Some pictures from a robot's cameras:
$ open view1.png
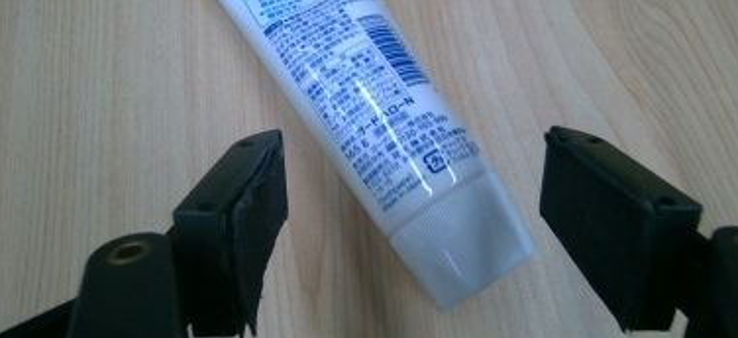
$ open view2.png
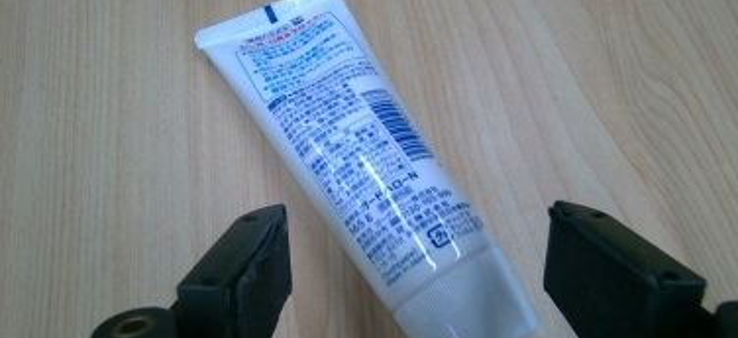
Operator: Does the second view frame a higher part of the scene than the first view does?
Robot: yes
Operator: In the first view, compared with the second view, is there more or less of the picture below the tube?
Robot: more
